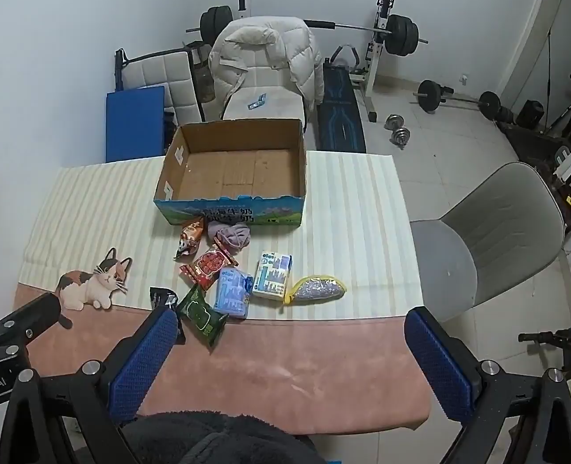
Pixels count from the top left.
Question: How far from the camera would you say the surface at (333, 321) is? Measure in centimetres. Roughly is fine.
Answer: 54 centimetres

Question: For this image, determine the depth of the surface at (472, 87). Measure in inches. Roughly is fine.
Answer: 78 inches

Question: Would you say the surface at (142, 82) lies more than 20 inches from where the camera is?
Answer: yes

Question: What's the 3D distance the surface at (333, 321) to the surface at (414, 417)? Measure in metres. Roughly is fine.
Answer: 0.29 metres

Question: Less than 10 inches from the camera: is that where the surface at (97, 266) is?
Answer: no

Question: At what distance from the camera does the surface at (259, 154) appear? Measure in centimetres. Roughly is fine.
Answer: 74 centimetres

